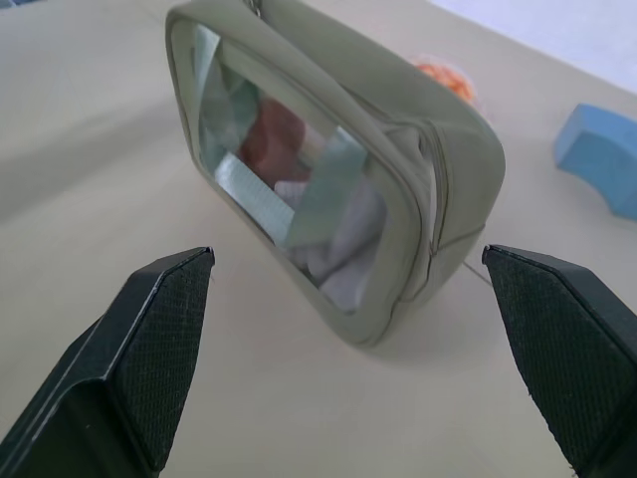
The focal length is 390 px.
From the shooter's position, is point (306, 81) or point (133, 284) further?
point (306, 81)

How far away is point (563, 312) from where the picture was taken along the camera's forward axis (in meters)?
0.07

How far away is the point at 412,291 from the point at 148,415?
0.552ft

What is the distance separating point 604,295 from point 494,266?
0.03 metres

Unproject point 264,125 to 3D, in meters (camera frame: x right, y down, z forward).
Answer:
(-0.034, -0.078, 0.272)

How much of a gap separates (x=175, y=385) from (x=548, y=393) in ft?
0.23

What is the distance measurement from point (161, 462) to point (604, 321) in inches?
3.07

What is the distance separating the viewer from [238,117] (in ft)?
0.92

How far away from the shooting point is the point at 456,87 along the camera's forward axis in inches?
17.61

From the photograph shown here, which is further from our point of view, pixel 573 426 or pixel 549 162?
pixel 549 162

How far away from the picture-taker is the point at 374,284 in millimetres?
226

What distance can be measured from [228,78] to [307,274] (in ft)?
0.47

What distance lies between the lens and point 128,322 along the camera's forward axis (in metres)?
0.06

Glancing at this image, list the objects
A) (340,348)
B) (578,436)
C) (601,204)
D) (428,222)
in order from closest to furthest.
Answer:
(578,436)
(428,222)
(340,348)
(601,204)

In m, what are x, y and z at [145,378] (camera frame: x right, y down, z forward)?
(-0.027, 0.023, 0.064)

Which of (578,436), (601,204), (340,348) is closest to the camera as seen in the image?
(578,436)

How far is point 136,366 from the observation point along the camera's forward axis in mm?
61

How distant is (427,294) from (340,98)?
118mm

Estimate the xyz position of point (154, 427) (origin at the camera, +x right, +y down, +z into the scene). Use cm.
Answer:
(-2.7, 3.2, 6.6)

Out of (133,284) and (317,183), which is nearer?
(133,284)

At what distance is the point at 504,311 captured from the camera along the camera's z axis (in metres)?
0.09

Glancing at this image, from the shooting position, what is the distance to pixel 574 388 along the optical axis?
0.07m

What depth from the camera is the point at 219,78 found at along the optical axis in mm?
259
